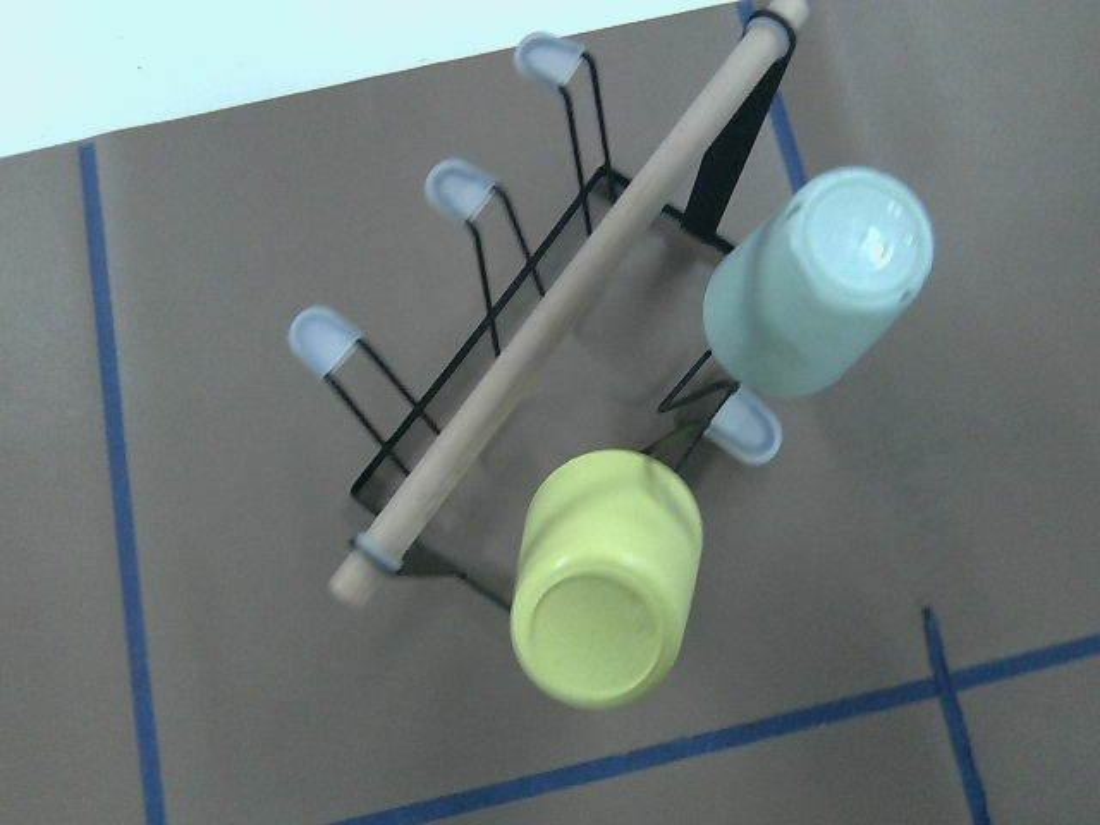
Operator: Quick one: is the green cup at (806, 286) under 8.2 cm wide?
A. No B. Yes
Robot: B. Yes
Operator: Tell me how far into the scene the green cup at (806, 286) sits, measured from the camera.
A. 26 cm B. 116 cm C. 55 cm
Robot: A. 26 cm
Operator: Check the length of the green cup at (806, 286).
A. 14 cm B. 6 cm C. 22 cm D. 9 cm
Robot: D. 9 cm
